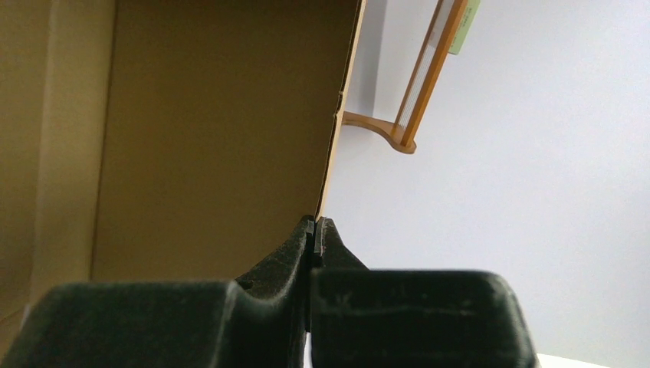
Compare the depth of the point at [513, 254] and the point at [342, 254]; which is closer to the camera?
the point at [342, 254]

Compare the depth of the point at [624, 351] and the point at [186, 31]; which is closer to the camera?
the point at [186, 31]

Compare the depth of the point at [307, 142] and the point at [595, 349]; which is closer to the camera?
the point at [307, 142]

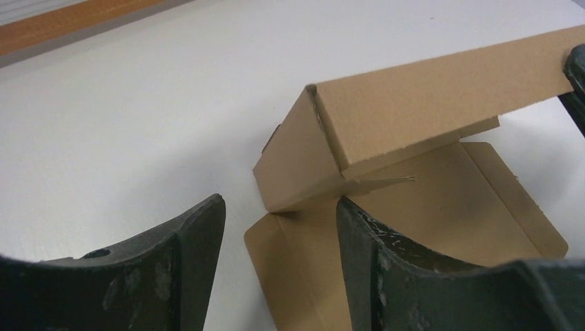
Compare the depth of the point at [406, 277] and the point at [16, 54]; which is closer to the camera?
the point at [406, 277]

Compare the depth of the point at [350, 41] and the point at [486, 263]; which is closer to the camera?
the point at [486, 263]

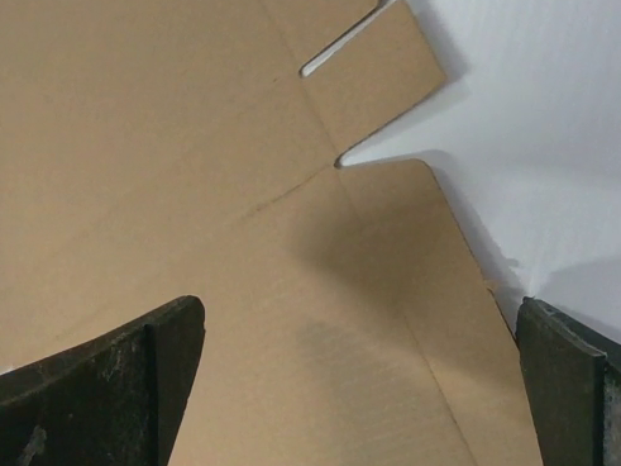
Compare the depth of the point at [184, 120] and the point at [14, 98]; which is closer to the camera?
the point at [184, 120]

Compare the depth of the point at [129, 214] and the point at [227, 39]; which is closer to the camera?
the point at [227, 39]

